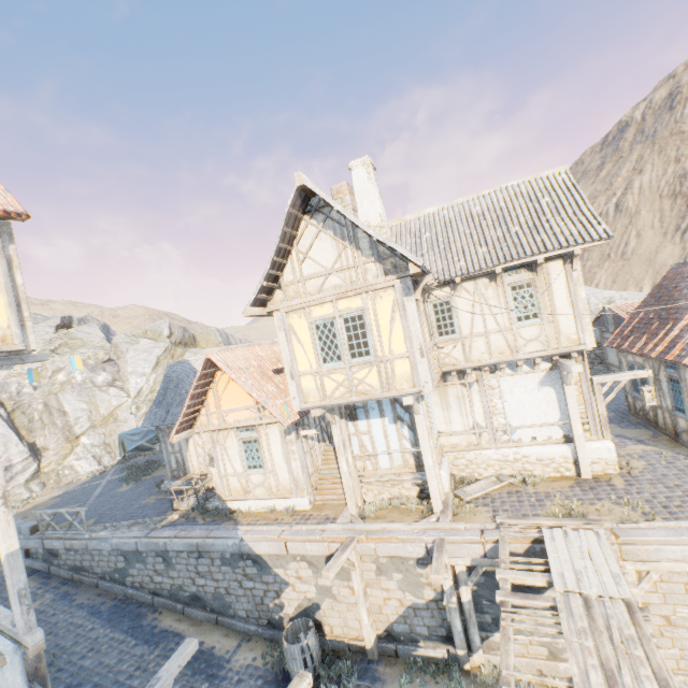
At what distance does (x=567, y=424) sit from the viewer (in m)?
11.2

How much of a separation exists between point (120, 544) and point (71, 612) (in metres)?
2.68

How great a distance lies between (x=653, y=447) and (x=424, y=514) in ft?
27.6

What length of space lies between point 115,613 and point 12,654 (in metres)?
6.54

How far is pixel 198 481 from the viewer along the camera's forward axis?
16922 millimetres

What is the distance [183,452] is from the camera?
57.1 ft

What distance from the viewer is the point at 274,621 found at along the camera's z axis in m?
11.1

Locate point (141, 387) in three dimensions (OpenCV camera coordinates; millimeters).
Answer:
(-21666, 4655, 36781)

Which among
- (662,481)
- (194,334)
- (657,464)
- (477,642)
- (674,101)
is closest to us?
(477,642)

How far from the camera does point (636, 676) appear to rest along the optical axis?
4.87 metres

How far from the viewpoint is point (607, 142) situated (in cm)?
7862

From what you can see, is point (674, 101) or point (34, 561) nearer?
point (34, 561)

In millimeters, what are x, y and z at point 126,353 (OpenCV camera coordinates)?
(-24502, 1028, 38719)

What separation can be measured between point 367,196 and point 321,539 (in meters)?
12.0

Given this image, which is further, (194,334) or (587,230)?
(194,334)

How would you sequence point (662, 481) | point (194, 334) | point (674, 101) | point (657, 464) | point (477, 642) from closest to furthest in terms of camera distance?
point (477, 642), point (662, 481), point (657, 464), point (194, 334), point (674, 101)

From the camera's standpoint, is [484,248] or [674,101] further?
[674,101]

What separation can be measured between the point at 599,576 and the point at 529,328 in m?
6.54

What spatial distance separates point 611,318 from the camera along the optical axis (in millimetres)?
20578

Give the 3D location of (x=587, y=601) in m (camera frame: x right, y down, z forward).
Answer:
(4.36, 4.61, 6.16)

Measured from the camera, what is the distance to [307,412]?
12.7 metres

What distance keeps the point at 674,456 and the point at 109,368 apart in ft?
149

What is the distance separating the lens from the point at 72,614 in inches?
488
